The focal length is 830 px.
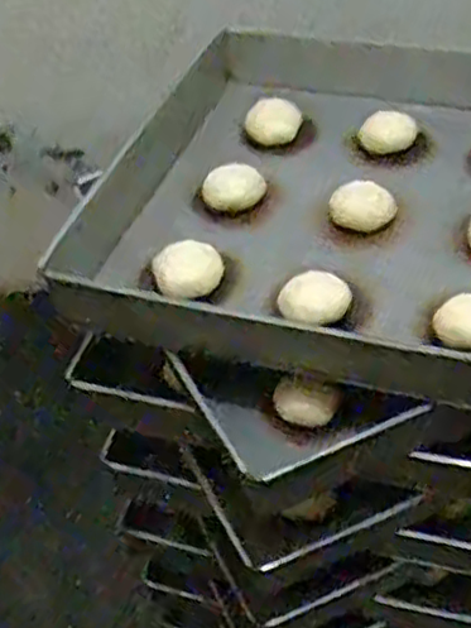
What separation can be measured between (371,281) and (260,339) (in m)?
0.140

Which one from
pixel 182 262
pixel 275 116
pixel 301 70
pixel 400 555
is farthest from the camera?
pixel 301 70

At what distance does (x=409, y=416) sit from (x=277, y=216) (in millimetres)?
247

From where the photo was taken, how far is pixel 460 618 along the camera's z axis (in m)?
0.798

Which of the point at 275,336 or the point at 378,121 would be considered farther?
the point at 378,121

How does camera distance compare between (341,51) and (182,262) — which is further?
(341,51)

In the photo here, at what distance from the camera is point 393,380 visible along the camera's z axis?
58.8cm

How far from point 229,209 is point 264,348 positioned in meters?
0.198

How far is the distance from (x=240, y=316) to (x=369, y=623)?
426 mm

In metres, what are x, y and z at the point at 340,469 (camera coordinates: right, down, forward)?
(0.088, 0.131, 0.693)

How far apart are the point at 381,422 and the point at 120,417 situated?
11.01 inches

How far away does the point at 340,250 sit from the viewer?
0.724 metres

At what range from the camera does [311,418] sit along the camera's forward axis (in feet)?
2.123

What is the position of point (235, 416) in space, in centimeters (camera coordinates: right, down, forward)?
(0.0, 8.4, 68.1)

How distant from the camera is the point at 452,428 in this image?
606mm

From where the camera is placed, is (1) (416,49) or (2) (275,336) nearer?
(2) (275,336)

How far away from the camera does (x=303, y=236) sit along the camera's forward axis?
2.420 ft

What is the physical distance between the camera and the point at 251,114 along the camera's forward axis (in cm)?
85.3

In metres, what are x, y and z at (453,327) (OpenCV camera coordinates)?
(0.165, 0.010, 0.621)

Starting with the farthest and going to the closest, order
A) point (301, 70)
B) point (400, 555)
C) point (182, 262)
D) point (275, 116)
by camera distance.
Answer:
point (301, 70) → point (275, 116) → point (400, 555) → point (182, 262)

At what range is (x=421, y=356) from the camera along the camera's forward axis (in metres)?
0.563

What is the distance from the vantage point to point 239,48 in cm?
95.9

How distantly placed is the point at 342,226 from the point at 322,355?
0.185 metres
